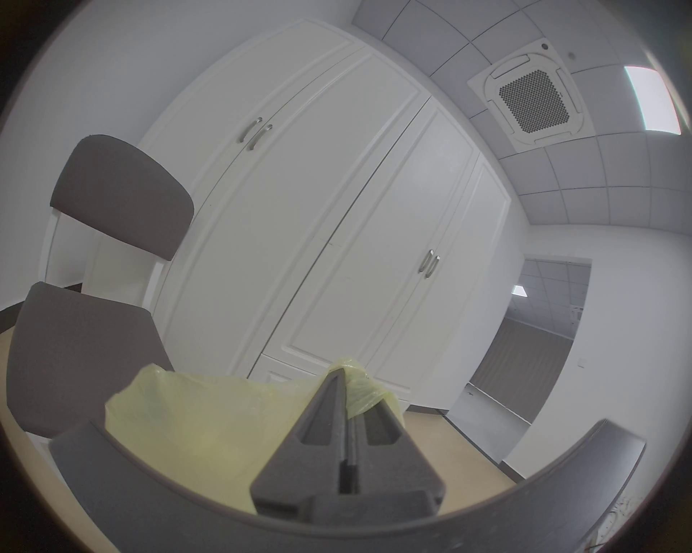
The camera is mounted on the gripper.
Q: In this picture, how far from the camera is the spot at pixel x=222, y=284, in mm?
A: Around 517 mm.
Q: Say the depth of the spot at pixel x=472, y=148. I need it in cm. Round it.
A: That's 73 cm.
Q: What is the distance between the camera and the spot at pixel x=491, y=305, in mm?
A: Roughly 1810 mm from the viewpoint.
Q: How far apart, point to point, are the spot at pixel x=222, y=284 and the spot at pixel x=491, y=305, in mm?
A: Straight line: 2447 mm.
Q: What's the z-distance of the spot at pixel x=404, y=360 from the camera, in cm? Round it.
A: Roughly 78 cm from the viewpoint.
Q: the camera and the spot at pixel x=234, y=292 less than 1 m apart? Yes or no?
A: Yes.
